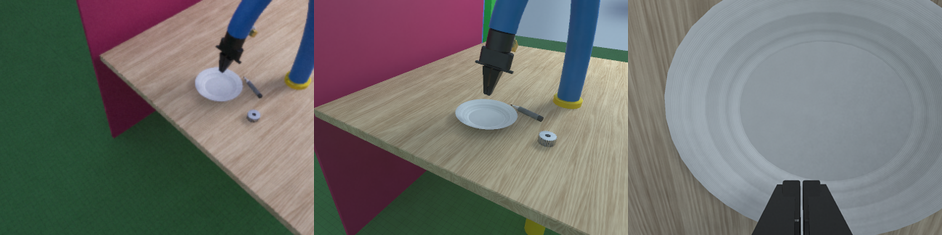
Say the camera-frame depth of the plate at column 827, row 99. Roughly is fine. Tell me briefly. Roughly 20 cm.
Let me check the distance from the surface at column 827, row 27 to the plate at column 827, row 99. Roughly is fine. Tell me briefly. Estimated: 4 cm.
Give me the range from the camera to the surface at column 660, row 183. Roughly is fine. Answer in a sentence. That's 27 cm.
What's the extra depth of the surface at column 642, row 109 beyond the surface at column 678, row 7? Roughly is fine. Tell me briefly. Around 4 cm deeper.
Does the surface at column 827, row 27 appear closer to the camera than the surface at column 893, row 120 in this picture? yes
